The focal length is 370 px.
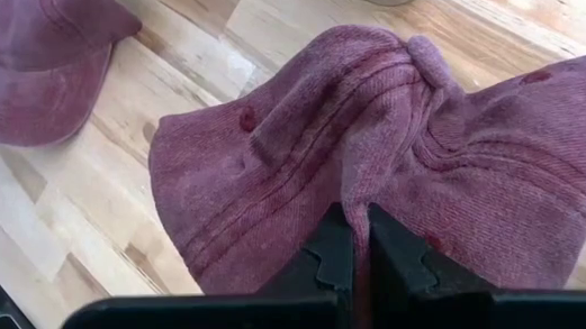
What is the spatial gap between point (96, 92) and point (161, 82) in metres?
0.080

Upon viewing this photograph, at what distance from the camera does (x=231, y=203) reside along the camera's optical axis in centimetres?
11.7

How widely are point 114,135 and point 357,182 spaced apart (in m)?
0.342

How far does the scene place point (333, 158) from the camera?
11.4 centimetres

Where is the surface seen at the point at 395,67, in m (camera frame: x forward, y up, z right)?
(0.107, 0.029, 0.031)

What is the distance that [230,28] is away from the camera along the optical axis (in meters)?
0.328

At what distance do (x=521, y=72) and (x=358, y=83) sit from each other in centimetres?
19.2

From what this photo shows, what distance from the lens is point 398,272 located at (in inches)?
2.52

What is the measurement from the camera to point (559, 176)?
0.107 metres

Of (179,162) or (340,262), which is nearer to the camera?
(340,262)

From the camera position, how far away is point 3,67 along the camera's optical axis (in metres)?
0.368

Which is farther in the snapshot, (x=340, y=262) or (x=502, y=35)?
(x=502, y=35)

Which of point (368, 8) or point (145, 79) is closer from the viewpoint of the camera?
point (368, 8)

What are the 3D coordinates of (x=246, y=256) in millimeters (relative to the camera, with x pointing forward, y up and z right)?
(112, -28, -14)

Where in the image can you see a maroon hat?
(407, 165)

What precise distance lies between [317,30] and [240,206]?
0.721ft

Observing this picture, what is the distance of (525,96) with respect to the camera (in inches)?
4.77

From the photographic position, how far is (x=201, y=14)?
13.40 inches
